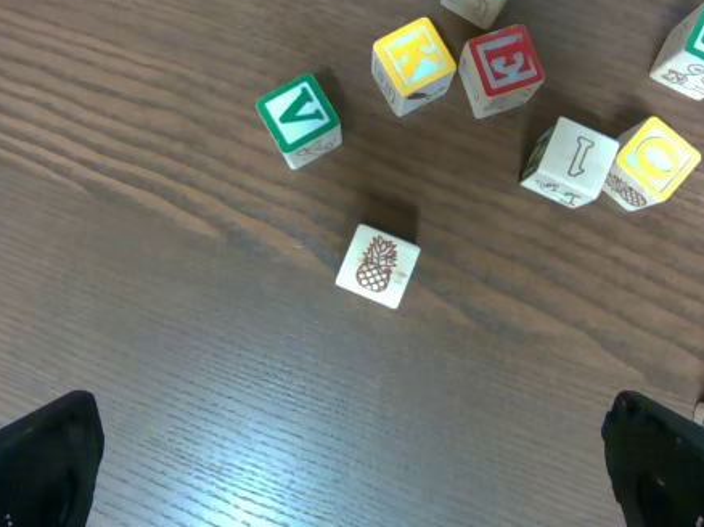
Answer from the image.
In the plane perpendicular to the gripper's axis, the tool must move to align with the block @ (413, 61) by 31 mm to the right and 39 mm up.
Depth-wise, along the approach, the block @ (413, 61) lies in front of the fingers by 183 mm.
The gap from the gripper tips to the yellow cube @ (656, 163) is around 210 mm.
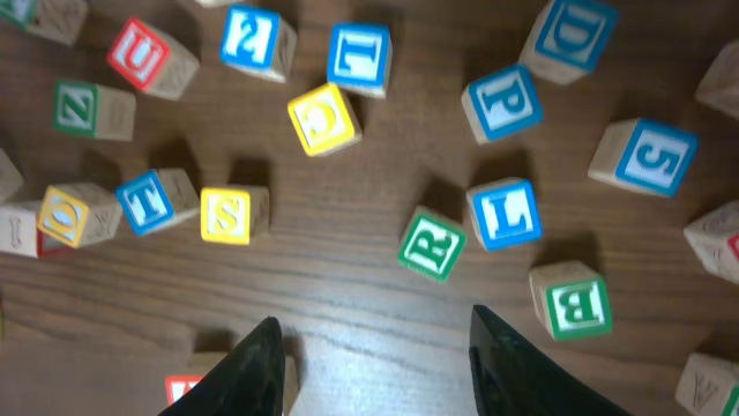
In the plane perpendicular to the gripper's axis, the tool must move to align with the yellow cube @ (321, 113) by 24 mm to the left and 33 mm up.
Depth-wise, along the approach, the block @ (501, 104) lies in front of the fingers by 120 mm.
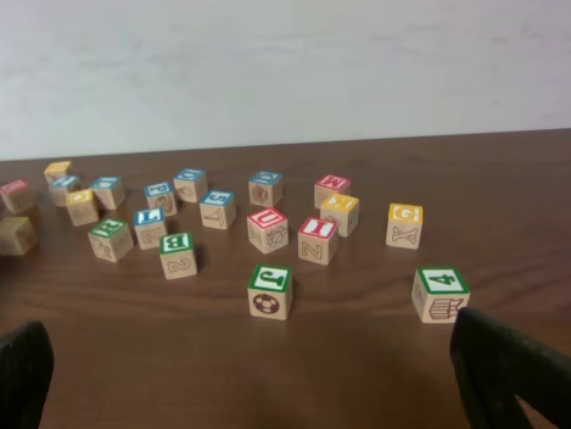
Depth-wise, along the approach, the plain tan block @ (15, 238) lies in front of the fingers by 290 mm.
